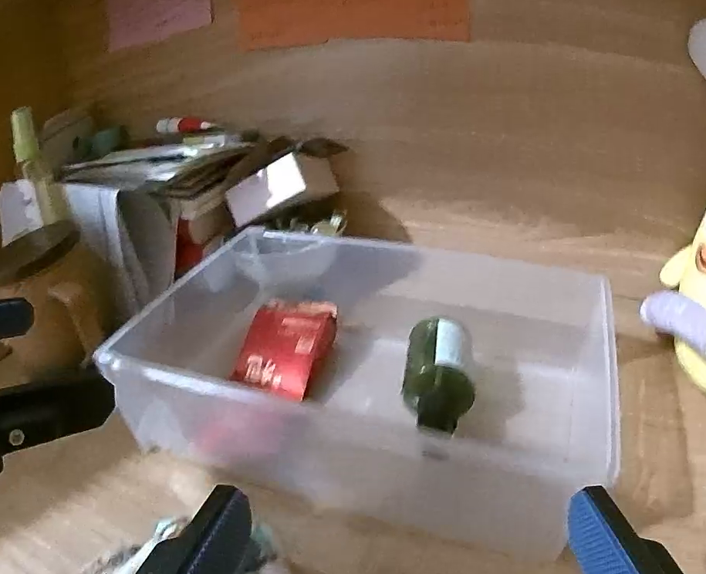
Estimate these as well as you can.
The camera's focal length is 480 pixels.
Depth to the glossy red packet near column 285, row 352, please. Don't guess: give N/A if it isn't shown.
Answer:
30.9 centimeters.
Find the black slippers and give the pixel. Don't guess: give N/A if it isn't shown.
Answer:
N/A
